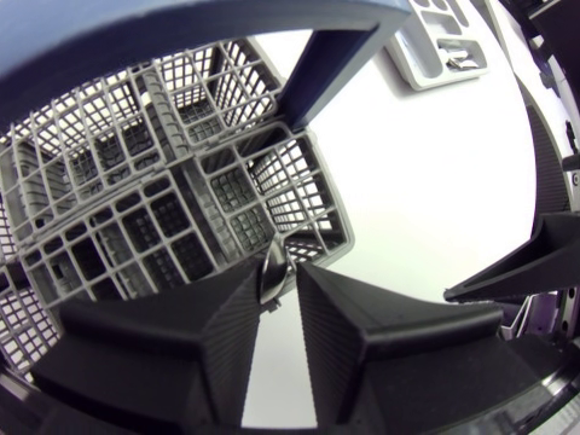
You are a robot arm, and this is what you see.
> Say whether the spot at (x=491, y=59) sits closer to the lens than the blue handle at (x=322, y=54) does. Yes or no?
no
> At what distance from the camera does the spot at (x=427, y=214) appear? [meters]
0.311 m
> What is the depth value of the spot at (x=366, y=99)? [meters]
0.288 m
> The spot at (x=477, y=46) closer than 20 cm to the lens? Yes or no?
no
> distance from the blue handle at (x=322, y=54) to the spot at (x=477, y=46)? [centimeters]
53.5 cm
